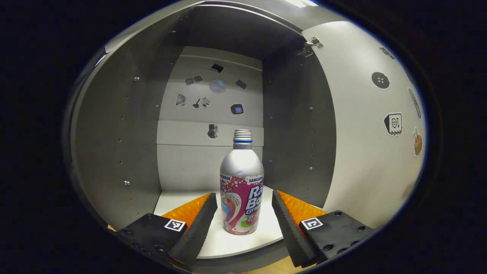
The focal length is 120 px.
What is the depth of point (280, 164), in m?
0.332
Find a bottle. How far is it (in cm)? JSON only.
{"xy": [241, 190], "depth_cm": 14.5}
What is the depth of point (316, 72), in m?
0.215
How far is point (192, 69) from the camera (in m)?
0.318
